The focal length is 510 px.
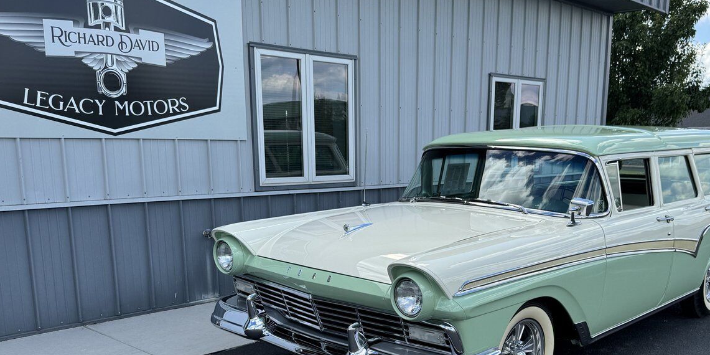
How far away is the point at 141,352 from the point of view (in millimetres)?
4033

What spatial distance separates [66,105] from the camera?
439cm

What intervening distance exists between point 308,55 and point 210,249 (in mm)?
2294

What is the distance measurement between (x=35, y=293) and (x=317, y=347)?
2.83 meters

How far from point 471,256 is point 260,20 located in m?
3.75

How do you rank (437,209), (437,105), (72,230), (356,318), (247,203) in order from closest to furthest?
1. (356,318)
2. (437,209)
3. (72,230)
4. (247,203)
5. (437,105)

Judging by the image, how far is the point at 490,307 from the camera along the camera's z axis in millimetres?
2564

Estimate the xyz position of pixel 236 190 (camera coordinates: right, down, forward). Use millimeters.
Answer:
(-1196, 129, 5316)

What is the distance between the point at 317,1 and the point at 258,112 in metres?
1.42

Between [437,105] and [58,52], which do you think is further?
[437,105]

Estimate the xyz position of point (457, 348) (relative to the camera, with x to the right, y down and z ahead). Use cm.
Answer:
(51, 84, 249)

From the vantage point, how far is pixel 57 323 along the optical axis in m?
4.54

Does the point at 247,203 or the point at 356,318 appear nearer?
the point at 356,318

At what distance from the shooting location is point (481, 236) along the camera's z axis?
9.53 feet

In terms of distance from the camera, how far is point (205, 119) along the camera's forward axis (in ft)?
16.6

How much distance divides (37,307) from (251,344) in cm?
183

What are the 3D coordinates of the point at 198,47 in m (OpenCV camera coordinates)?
(-1.48, -1.25, 4.99)

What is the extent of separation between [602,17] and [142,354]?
875cm

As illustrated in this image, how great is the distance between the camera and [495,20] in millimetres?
7278

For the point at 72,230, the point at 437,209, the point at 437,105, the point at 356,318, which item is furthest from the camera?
the point at 437,105

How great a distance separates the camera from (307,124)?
5.73 metres

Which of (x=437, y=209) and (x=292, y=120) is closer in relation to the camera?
(x=437, y=209)

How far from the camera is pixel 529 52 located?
7788mm
